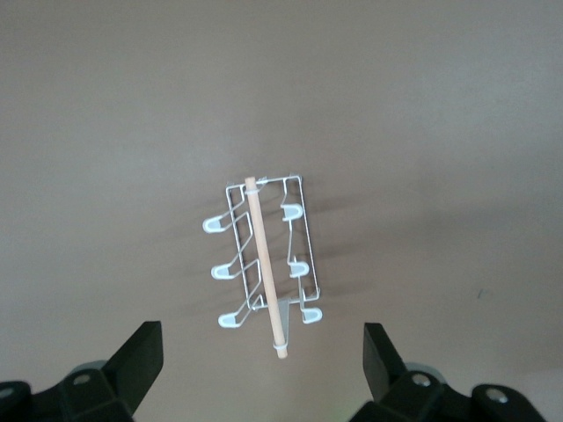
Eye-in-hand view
I need to know: is the spot at (120, 133) over 32 cm from the camera? Write 1 for yes and 0 for no. 1
How distant is the spot at (391, 56) from the spot at (181, 277)? Answer in a sentence. It comes to 54.0 cm.
Quick one: depth of the spot at (391, 56)? Tell me briefly. 57.0 cm from the camera.
Calculate the distance from the spot at (127, 156) to the spot at (206, 314). Answer in a sentence. I get 32.6 cm.
Depth estimate for the spot at (86, 42), please. Tell me briefly. About 58.0 cm.
